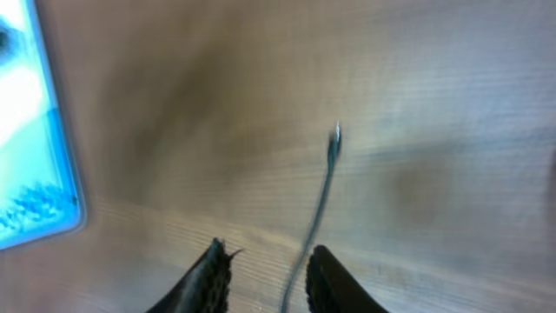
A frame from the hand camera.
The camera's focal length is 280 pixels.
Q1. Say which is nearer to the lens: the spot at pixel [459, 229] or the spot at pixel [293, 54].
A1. the spot at pixel [459, 229]

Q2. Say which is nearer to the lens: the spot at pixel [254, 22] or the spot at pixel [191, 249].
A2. the spot at pixel [254, 22]

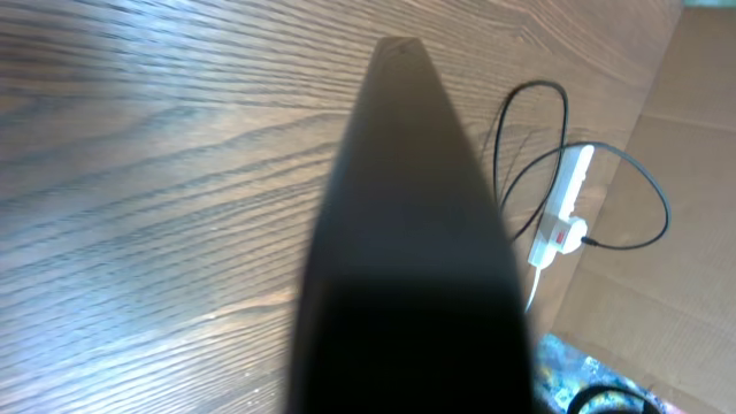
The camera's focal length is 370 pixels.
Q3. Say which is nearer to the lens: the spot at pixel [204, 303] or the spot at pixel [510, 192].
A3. the spot at pixel [204, 303]

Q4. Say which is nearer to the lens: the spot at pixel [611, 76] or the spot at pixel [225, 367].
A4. the spot at pixel [225, 367]

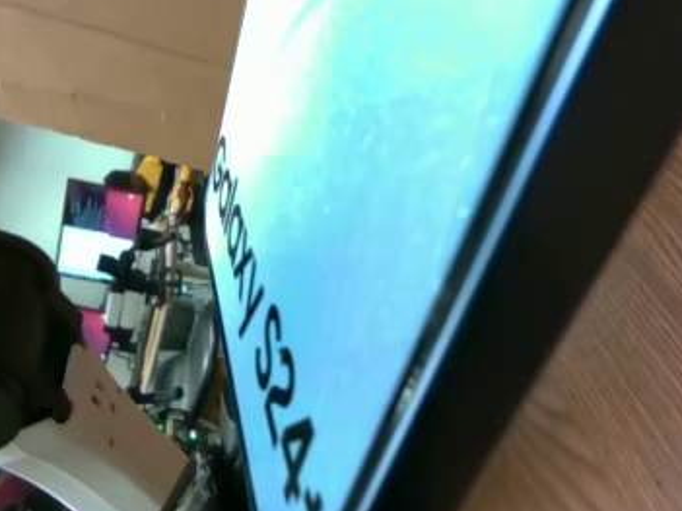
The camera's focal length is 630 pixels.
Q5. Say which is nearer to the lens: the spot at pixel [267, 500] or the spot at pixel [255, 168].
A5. the spot at pixel [267, 500]

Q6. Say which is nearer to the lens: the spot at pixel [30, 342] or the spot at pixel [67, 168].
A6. the spot at pixel [30, 342]

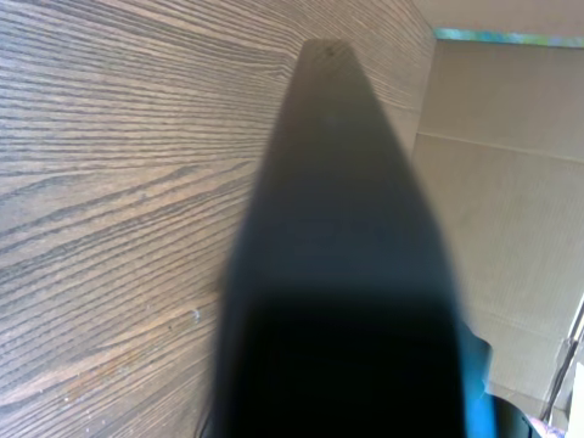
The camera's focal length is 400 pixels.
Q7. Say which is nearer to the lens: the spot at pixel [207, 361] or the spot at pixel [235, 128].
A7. the spot at pixel [235, 128]

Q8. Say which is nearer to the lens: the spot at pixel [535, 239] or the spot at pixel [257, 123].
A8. the spot at pixel [257, 123]

